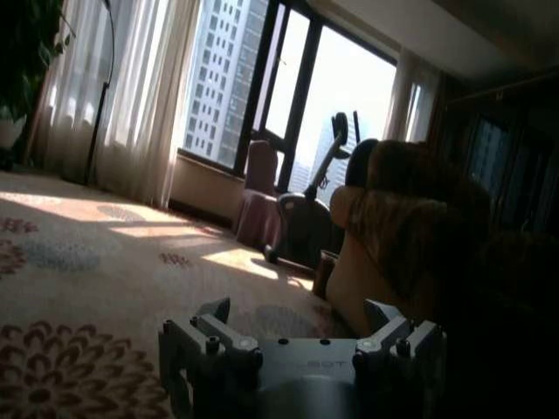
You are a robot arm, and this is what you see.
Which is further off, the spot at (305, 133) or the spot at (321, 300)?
The spot at (305, 133).
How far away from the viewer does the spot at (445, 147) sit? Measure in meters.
3.76m.
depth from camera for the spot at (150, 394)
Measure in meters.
0.76m.
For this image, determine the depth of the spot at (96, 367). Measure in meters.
0.78m.
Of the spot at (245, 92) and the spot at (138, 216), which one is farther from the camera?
The spot at (245, 92).
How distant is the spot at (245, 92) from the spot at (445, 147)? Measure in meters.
2.67m.
